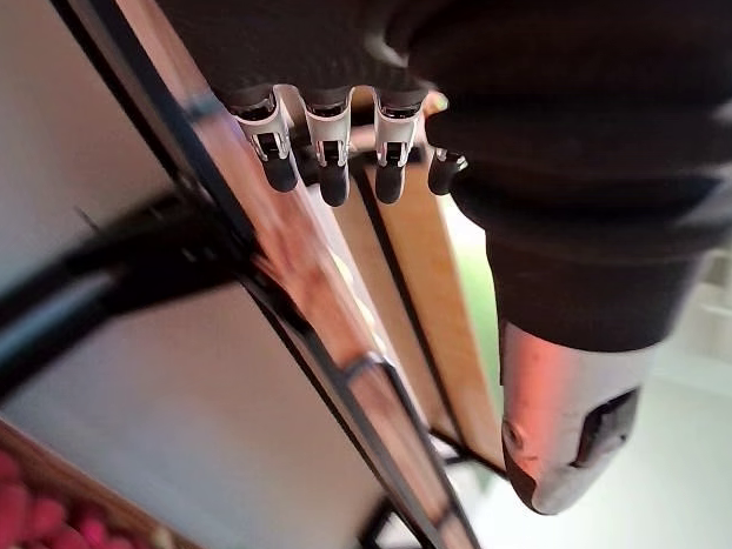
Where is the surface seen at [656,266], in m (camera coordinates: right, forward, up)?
(0.047, 0.057, 0.001)

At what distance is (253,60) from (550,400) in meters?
0.099

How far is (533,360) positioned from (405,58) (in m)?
0.067

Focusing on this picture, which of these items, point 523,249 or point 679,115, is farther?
point 523,249

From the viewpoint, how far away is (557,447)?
0.303 ft

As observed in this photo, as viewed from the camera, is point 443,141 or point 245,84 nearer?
point 443,141

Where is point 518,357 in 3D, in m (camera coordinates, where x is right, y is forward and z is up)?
(0.035, 0.082, -0.019)

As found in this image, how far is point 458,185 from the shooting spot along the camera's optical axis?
0.073 meters

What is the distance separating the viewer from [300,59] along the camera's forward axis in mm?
71

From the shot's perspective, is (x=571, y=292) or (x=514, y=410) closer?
(x=571, y=292)

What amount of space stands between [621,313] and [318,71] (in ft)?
0.243

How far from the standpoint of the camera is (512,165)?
0.056 metres

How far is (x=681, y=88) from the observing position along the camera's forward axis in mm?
42

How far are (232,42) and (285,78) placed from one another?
0.012 meters

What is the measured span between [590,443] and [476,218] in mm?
65

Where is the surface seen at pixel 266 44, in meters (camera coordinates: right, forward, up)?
(-0.018, 0.068, 0.043)

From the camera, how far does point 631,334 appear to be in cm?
6.6

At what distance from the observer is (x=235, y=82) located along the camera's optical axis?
0.084 m

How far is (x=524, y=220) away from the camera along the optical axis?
6.2 centimetres

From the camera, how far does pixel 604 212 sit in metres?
0.056

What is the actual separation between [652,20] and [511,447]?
0.333 feet

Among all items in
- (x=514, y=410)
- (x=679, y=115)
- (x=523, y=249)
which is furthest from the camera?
(x=514, y=410)

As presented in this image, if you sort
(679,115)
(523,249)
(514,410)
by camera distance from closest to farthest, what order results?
1. (679,115)
2. (523,249)
3. (514,410)
